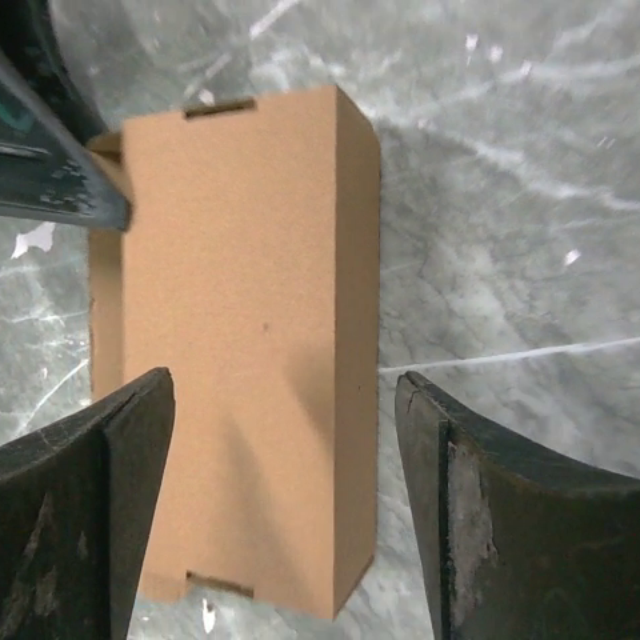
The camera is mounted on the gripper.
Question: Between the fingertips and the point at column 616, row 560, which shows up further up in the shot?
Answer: the fingertips

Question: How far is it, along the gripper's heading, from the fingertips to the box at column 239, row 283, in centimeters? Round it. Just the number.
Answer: 4

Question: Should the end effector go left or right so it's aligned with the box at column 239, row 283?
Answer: left

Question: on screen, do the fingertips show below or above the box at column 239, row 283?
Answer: below

